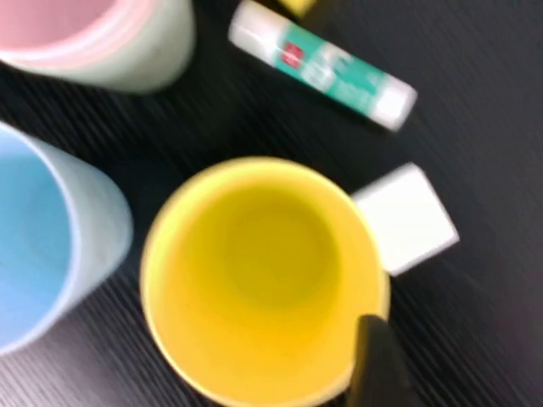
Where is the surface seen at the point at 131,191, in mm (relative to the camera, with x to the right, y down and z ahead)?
(-65, -9, 253)

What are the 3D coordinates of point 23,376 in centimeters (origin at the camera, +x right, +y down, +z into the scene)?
(-12.2, 8.5, 26.2)

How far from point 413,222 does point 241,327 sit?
9.6cm

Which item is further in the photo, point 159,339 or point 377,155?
point 377,155

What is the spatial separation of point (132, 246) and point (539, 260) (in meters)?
0.199

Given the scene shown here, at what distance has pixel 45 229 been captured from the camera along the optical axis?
251 mm

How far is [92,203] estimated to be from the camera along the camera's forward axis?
0.197m

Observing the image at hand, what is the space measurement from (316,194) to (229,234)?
5.6 cm

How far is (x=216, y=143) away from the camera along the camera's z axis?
25.1cm

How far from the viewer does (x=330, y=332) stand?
204 millimetres

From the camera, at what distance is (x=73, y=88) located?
0.251 meters

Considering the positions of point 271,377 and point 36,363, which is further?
point 36,363

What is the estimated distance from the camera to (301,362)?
0.641 feet

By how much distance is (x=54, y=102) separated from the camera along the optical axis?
251 millimetres

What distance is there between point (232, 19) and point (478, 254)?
6.53 inches

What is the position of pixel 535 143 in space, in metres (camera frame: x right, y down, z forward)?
(0.132, -0.032, 0.252)

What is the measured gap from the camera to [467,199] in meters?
0.251

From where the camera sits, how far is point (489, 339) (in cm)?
25.2

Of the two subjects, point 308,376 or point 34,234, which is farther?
point 34,234
